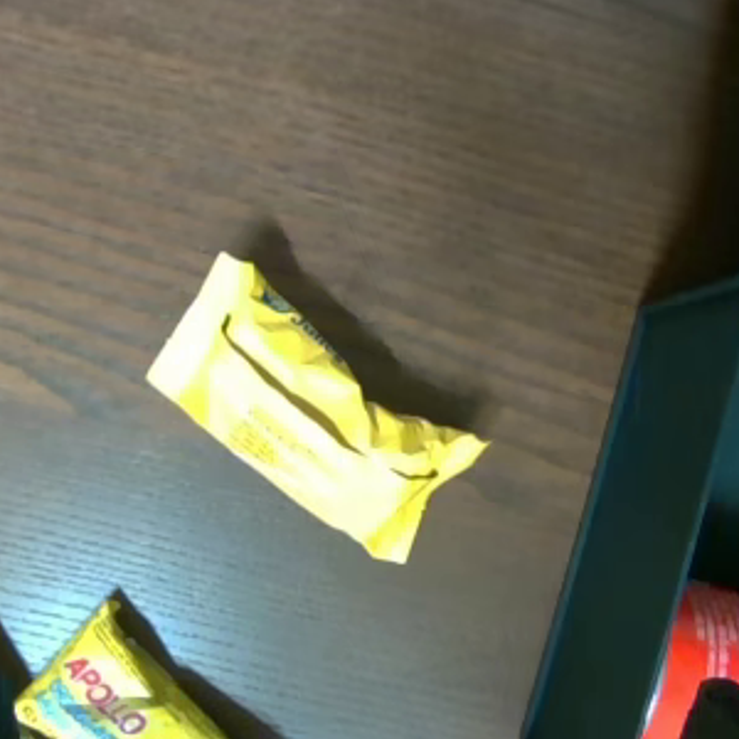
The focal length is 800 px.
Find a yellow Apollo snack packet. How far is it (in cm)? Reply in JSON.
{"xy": [252, 373], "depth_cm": 27.3}
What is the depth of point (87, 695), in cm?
29.0
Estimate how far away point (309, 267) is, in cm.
30.8
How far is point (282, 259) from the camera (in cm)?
30.7
